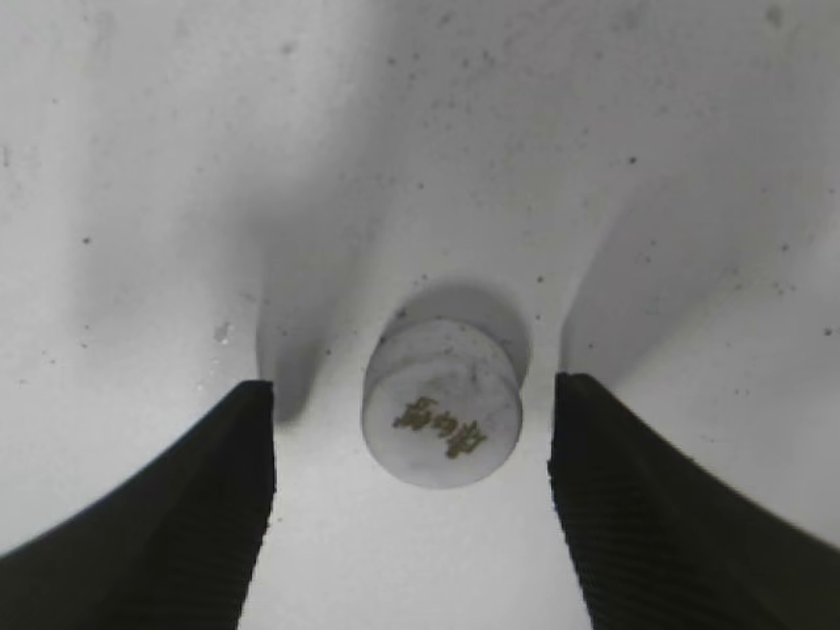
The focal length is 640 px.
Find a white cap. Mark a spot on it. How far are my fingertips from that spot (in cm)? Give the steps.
Where the fingertips would meet: at (417, 426), depth ≈ 12.1 cm
White cap: at (441, 416), depth ≈ 10.9 cm
Forward = object depth - fingertip depth = 10.9 - 12.1 = -1.2 cm
Right of the fingertips ≈ 0.4 cm
Down from the fingertips ≈ -0.4 cm
Total distance = sqrt(forward^2 + right^2 + down^2) = sqrt((-1.2)^2 + 0.4^2 + (-0.4)^2) = 1.3 cm
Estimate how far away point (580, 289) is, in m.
0.112
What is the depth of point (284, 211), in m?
0.108
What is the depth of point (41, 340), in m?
0.119
